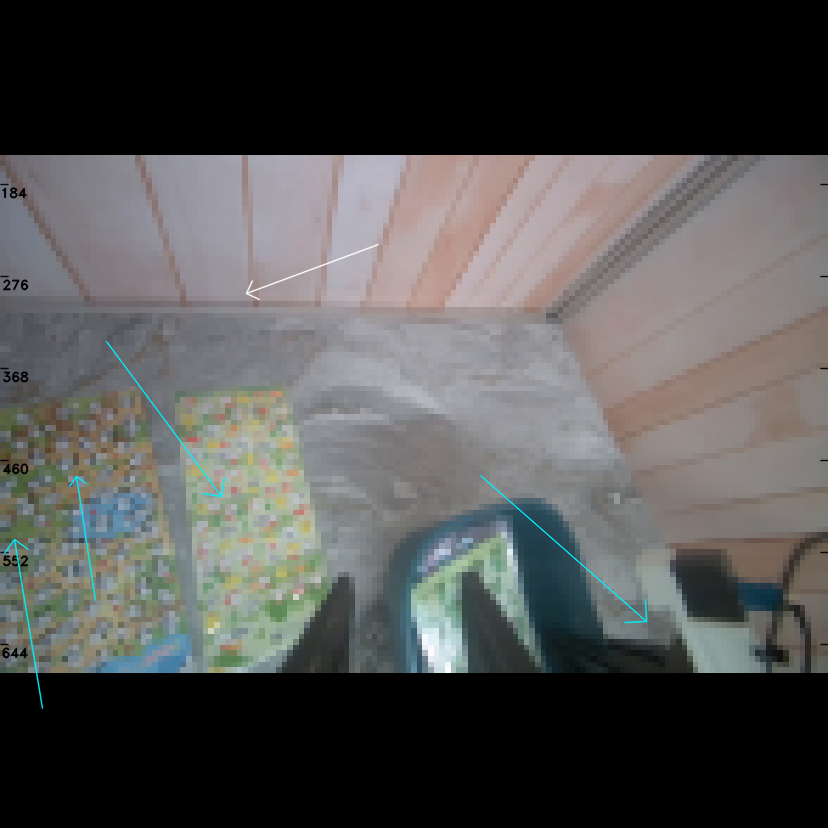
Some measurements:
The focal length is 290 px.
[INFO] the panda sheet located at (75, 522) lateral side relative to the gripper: Left
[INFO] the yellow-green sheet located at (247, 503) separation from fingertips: 8.4 inches
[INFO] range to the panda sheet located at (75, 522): 8.2 inches
